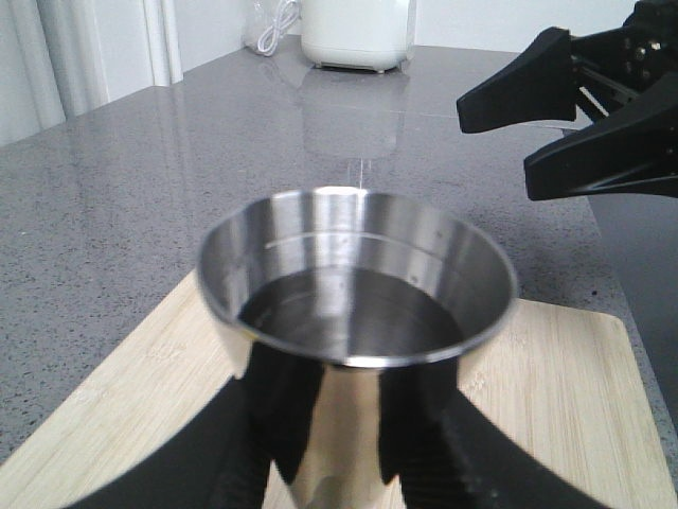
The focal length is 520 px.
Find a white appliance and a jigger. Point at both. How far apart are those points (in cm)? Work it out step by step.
White appliance: at (358, 34), depth ≈ 94.8 cm
Jigger: at (354, 294), depth ≈ 10.8 cm
Difference in the image plane ≈ 37.3 cm
Depth difference = 94.8 − 10.8 = 84.0 cm
Total distance = √(difference in the image plane² + depth difference²) = √(37.3² + 84.0²) = 91.9 cm
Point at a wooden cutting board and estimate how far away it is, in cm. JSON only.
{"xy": [556, 381], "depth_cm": 27.8}
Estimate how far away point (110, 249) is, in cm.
41.0
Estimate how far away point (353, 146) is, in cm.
63.8
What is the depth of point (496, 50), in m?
1.24
